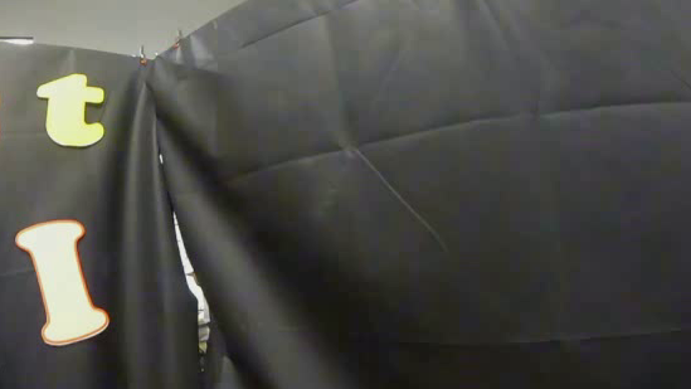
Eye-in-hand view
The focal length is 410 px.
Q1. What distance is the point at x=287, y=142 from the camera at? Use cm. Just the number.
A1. 78.4

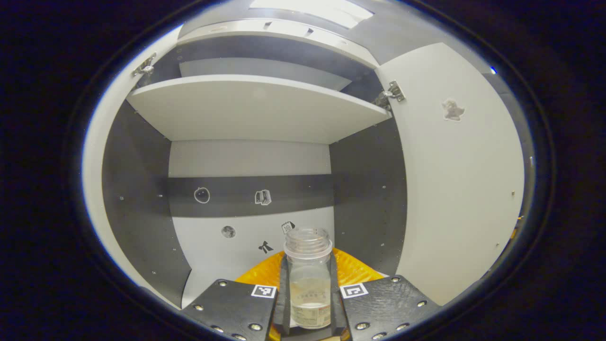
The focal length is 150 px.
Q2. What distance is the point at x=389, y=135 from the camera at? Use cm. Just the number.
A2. 28.9

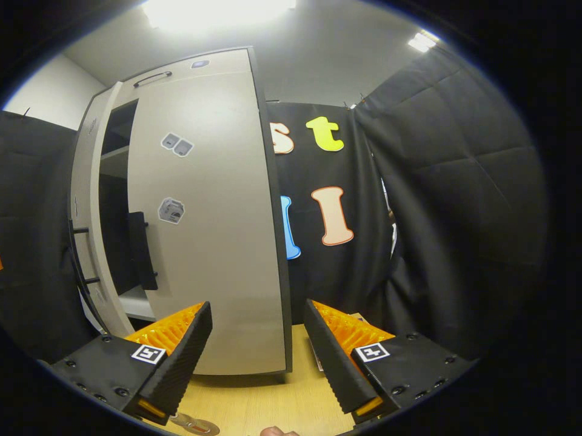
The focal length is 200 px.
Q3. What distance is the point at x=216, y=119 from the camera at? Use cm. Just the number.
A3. 27.5

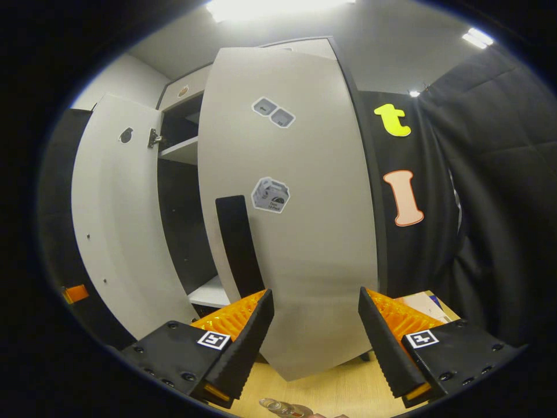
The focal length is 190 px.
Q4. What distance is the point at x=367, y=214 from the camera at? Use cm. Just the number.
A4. 27.3

